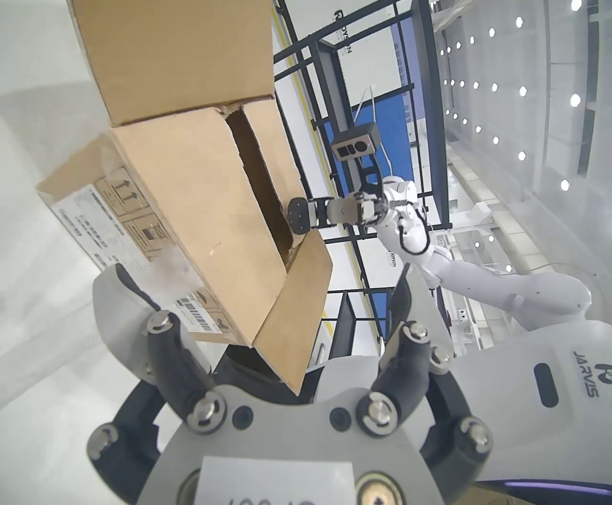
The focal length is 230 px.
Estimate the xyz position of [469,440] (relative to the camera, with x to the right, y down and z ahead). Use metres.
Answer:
(0.050, 0.051, 0.059)

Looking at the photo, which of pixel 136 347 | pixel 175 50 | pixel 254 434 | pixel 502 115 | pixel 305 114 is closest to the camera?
pixel 254 434

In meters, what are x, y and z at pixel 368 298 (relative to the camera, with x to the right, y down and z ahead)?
(1.310, 0.723, 3.939)

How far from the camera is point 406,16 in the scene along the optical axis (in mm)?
810

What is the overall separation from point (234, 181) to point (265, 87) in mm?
194

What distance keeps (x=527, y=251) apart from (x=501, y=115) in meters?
2.627

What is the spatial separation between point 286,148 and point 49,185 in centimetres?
31.7

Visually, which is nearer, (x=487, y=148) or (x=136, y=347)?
(x=136, y=347)

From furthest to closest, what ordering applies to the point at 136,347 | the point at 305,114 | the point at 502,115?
1. the point at 502,115
2. the point at 305,114
3. the point at 136,347

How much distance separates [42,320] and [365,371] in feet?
1.912

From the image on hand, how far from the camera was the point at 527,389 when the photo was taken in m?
0.320

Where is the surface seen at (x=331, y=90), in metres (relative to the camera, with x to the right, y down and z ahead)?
(0.146, -0.620, 0.833)

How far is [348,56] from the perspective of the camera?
7.652 feet

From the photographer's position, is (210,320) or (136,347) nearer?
(136,347)

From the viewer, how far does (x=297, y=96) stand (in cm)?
265.2

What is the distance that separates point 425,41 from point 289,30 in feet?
8.462

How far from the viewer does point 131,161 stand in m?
0.156

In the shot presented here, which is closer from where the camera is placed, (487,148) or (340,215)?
(340,215)

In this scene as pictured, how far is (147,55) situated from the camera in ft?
0.513

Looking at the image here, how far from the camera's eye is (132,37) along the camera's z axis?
14.2 centimetres

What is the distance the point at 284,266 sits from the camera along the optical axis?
0.336 m

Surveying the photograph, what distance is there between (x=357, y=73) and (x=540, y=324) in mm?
2916

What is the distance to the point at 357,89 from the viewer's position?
8.218 ft
